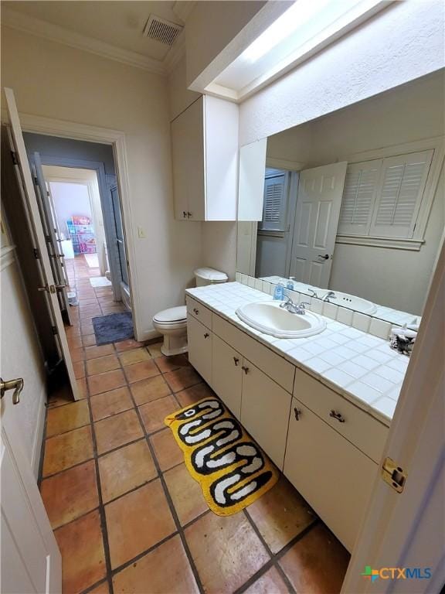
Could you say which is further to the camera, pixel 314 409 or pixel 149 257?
pixel 149 257

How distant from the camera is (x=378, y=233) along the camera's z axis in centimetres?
123

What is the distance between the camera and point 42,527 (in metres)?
0.84

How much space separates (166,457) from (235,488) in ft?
1.47

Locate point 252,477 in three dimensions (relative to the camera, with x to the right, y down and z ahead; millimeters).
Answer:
(167, 1012, 1348)

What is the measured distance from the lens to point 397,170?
3.64ft

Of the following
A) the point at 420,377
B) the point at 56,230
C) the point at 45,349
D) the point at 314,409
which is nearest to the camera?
the point at 420,377

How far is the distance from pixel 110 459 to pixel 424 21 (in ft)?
8.30

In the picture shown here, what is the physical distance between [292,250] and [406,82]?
97 cm

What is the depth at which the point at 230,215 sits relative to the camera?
6.90 feet

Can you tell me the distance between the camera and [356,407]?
2.83ft

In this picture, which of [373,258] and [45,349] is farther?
[45,349]

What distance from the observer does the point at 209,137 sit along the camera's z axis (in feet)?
6.06

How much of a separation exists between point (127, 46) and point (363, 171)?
2.06 metres

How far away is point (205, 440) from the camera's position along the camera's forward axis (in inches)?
61.5

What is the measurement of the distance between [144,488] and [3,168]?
245 cm

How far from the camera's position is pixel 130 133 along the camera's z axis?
85.6 inches

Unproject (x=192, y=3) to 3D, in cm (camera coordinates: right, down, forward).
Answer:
(-17, -172, 141)

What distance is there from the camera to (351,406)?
2.87 ft

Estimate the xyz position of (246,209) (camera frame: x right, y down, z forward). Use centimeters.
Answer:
(21, -74, 205)

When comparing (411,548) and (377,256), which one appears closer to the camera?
(411,548)

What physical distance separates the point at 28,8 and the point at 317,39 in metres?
1.82

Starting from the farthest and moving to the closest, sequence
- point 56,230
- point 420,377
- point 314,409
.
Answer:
point 56,230
point 314,409
point 420,377
